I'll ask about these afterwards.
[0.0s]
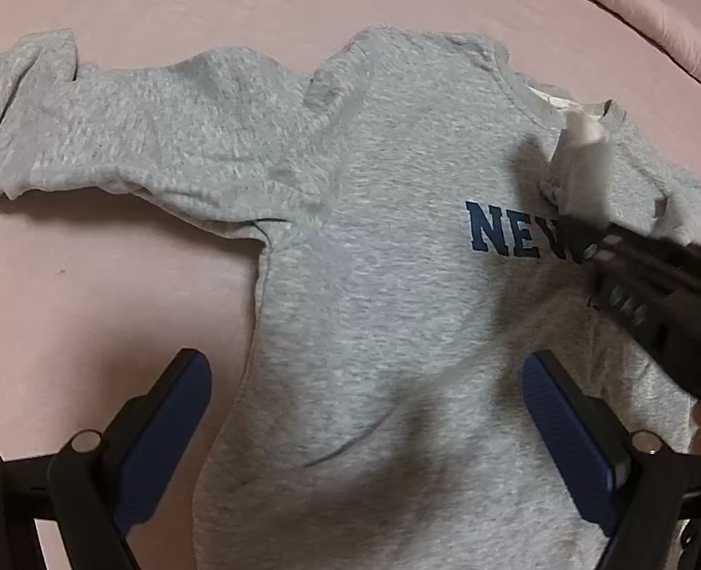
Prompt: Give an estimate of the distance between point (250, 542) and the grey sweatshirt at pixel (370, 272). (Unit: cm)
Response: 13.6 cm

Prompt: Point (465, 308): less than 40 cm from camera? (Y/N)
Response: Y

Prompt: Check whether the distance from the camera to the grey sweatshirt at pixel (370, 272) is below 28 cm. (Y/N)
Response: Y

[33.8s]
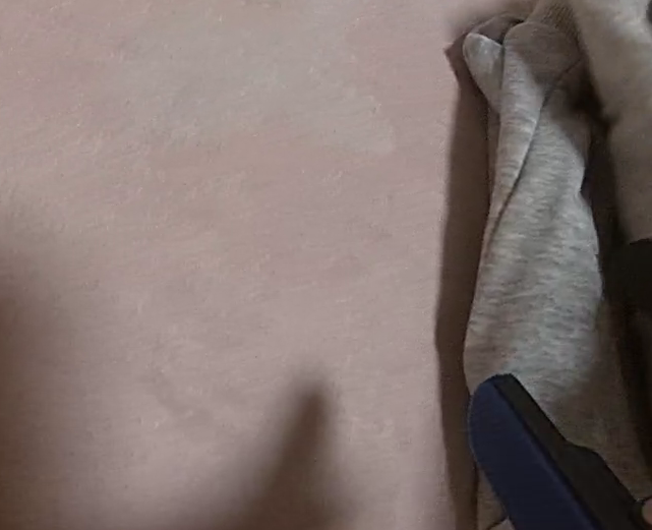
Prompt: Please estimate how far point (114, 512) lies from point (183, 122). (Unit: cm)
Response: 10.2 cm

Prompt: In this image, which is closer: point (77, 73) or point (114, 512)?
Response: Point (114, 512)

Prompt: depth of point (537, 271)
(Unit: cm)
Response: 17.9 cm

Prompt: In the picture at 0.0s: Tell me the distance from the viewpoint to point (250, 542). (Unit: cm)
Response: 14.3 cm

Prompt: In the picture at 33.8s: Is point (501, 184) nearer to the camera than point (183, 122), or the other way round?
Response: Point (183, 122)

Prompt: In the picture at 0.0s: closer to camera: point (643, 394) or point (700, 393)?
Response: Point (700, 393)

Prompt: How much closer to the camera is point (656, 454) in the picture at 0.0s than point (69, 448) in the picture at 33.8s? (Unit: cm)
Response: 6.3 cm

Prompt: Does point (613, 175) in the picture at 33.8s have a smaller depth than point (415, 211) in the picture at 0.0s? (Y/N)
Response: Y

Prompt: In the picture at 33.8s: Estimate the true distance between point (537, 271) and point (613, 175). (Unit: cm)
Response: 4.6 cm

